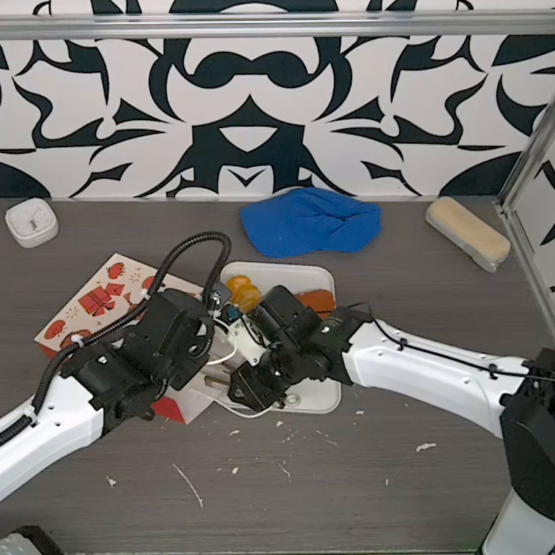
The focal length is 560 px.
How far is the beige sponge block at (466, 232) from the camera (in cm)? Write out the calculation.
Endpoints: (427, 203), (506, 260)
Real span ≈ 18.9 cm
Span in the image = √((506 − 427)² + (260 − 203)²) = 97 px
Depth = focal length × real span ÷ span in the image = 560 × 18.9 ÷ 97 = 109.1 cm
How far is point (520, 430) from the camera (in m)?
0.456
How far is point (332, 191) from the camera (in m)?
1.266
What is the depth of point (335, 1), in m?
0.941
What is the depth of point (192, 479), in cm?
85.1
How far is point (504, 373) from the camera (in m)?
0.504
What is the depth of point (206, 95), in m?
1.078
